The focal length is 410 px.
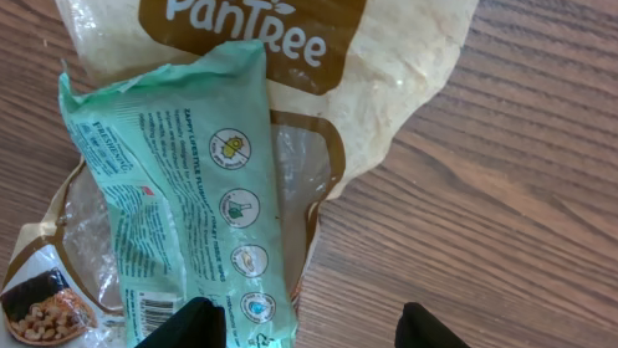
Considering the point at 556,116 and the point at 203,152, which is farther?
the point at 556,116

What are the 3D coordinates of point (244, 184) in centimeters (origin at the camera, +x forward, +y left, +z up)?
(12.6, 2.0, -0.3)

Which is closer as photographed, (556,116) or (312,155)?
(312,155)

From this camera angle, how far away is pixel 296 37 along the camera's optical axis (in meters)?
0.128

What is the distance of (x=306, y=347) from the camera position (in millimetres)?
233

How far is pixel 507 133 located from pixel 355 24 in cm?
9.5

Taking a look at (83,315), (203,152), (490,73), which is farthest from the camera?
(83,315)

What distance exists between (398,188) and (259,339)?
0.094m

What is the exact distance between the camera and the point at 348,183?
0.632 feet

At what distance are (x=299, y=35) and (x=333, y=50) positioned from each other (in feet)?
0.041

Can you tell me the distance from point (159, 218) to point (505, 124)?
0.498ft

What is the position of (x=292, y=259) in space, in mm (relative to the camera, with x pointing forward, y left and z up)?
(149, 6, -31)

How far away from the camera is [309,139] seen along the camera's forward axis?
142mm

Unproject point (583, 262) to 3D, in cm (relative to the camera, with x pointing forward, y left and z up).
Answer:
(20.9, -14.3, -4.6)

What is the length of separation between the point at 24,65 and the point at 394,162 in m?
0.168

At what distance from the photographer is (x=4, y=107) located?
0.179 m

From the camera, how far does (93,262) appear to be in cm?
17.4

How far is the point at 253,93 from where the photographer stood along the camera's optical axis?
0.122 metres

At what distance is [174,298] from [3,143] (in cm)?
11.3

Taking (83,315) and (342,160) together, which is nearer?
(342,160)

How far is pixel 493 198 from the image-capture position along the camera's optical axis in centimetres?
19.5

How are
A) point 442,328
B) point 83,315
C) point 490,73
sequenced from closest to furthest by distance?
point 442,328 < point 490,73 < point 83,315

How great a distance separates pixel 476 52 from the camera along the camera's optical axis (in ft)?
0.556
